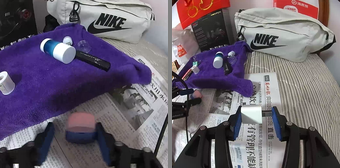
**Between the pink-and-blue block at <80, 129> and the surface at <41, 39>, what's closest to the camera?**
The pink-and-blue block at <80, 129>

**Please estimate how far the pink-and-blue block at <80, 129> lies from the white tape roll at <4, 82>.**
~13.4 centimeters

**What's the depth to the newspaper at <133, 109>?**
~14.1 centimeters

